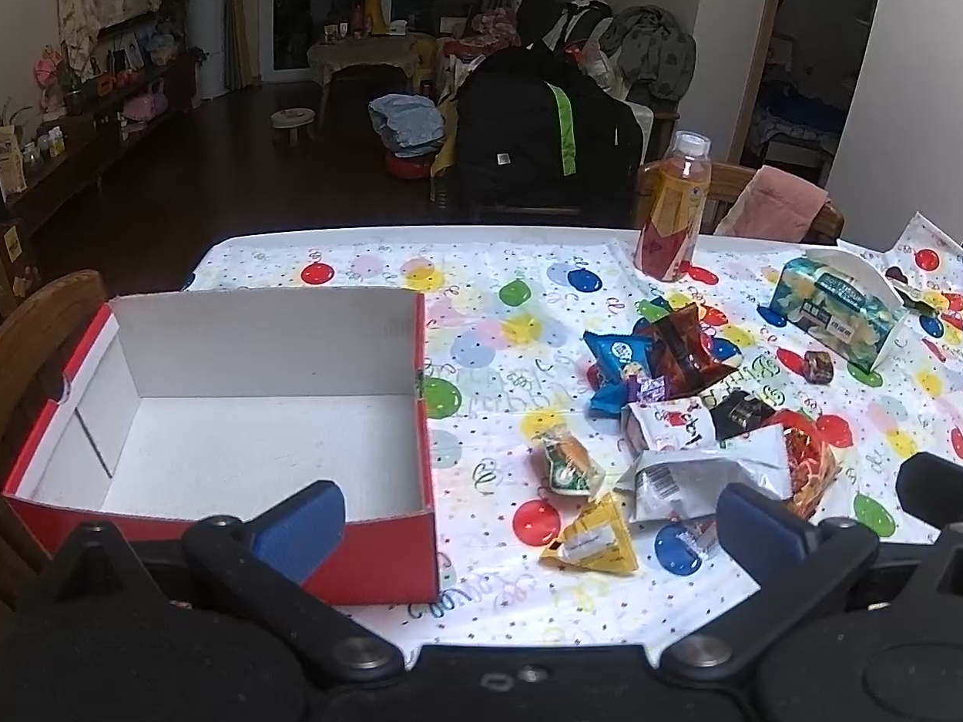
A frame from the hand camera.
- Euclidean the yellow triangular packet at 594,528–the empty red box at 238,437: 30 centimeters
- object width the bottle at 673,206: 6 centimeters
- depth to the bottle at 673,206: 65 centimeters
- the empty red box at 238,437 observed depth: 43 centimeters
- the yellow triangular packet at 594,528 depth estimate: 37 centimeters
